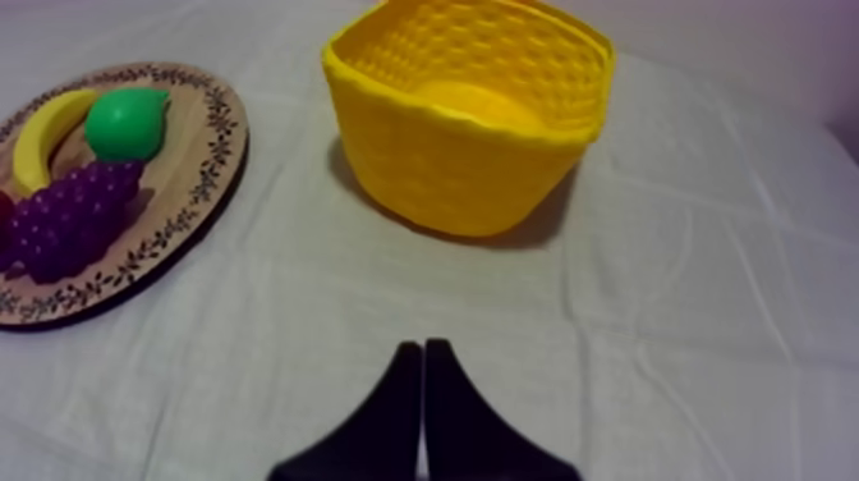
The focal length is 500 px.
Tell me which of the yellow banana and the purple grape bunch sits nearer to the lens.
the purple grape bunch
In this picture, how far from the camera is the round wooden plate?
13.4 in
